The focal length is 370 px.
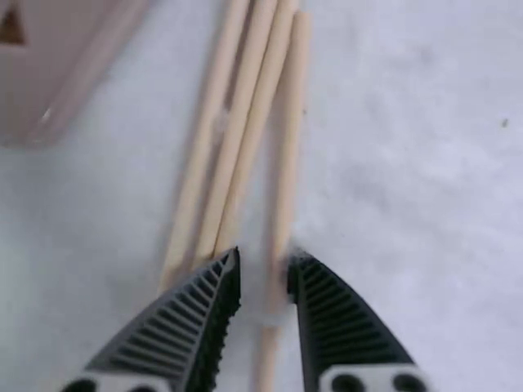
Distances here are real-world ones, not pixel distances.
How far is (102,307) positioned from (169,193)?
5.2cm

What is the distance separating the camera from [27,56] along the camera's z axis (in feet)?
0.363

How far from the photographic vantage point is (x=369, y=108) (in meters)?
0.108

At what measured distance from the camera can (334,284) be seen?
0.107 meters

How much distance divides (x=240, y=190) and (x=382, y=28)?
6.2 cm

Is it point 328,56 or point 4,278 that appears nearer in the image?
point 328,56

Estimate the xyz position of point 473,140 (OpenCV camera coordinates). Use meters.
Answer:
(0.062, -0.017, 0.108)

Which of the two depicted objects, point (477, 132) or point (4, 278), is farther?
point (4, 278)

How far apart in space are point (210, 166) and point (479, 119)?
8.1 cm

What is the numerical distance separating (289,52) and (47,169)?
0.087 metres

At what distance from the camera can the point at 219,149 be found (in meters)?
0.116

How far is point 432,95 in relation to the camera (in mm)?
106

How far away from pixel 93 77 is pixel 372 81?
0.083 m

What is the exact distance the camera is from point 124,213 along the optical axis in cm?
12.5

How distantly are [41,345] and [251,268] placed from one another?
9.0 centimetres

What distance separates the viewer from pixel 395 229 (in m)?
0.118

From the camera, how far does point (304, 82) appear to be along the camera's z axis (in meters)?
0.108

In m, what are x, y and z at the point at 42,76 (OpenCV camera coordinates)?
(-0.067, -0.037, 0.113)

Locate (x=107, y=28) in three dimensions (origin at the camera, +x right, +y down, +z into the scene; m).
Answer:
(-0.045, -0.049, 0.108)

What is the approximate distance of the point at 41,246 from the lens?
0.131 m
